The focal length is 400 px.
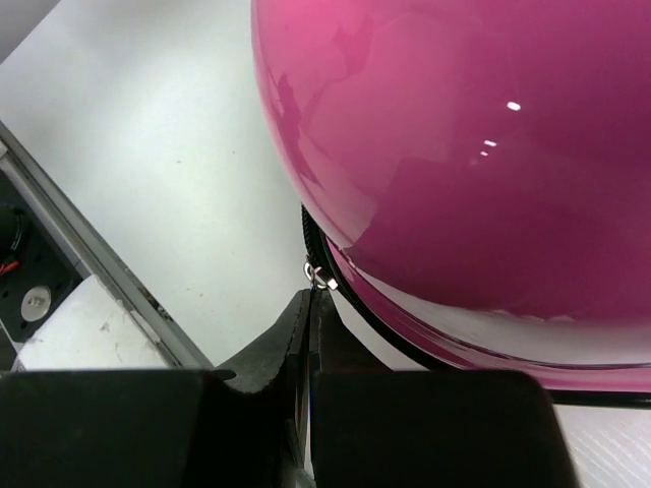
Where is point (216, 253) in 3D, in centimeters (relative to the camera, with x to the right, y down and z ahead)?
(-8.1, 0.5, 29.4)

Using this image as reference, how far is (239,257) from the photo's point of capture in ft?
0.940

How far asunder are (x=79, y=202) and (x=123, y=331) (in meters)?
0.138

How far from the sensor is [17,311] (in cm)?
33.1

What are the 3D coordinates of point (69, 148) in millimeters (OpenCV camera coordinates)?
(-249, -95, 384)

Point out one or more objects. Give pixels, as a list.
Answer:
- shell (458,133)

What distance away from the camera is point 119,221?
334 millimetres

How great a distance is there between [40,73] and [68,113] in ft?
0.297

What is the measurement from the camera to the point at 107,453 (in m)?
0.030

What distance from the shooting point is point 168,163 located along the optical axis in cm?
33.8

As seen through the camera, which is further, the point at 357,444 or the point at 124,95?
the point at 124,95

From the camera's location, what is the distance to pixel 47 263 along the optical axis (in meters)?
0.338

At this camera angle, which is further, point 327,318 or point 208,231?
point 208,231

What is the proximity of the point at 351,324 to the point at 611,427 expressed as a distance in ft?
0.458

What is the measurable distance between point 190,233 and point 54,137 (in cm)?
21.5

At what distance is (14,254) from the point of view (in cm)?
34.5

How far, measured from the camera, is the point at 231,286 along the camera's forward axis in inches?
11.07
